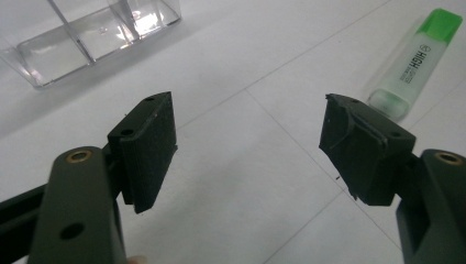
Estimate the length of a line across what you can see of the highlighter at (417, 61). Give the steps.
Real size ≈ 2.5 cm
Endpoints: (401, 51), (431, 71)
Apparent size = sqrt((431 - 401)^2 + (71 - 51)^2) = 36 px
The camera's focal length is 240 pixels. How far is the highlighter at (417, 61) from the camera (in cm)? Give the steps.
Depth = focal length * real size / apparent size = 240 * 2.5 / 36 = 16.7 cm
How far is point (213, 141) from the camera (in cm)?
15.6
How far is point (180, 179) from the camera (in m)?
0.14
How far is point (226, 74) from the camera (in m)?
0.18
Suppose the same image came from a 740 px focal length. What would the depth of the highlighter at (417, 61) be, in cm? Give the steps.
Depth = focal length * real size / apparent size = 740 * 2.5 / 36 = 51.4 cm
